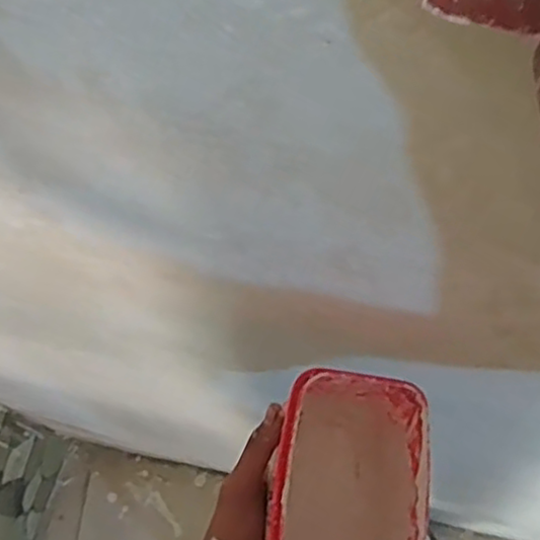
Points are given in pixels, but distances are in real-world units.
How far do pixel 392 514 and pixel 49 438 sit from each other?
1.470 metres

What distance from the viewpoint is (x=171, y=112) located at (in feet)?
1.091

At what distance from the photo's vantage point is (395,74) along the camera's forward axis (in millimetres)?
267

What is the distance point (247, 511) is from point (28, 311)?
15.37 inches

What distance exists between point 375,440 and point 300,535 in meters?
0.089

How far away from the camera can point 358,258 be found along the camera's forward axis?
423mm

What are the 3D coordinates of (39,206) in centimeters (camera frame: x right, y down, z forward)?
(-15.0, -4.1, 47.7)

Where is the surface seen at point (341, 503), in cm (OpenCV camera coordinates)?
(5.5, 17.4, 52.0)

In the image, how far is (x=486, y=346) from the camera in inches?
20.51

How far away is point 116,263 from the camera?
22.10 inches

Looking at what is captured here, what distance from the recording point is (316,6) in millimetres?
244

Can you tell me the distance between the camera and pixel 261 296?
52.1 cm

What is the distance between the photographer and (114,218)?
18.55 inches

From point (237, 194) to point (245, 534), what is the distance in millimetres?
245

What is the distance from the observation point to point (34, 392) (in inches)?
55.63

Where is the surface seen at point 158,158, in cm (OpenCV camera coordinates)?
(-5.7, -5.8, 37.9)

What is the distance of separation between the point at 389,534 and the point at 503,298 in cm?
19.7
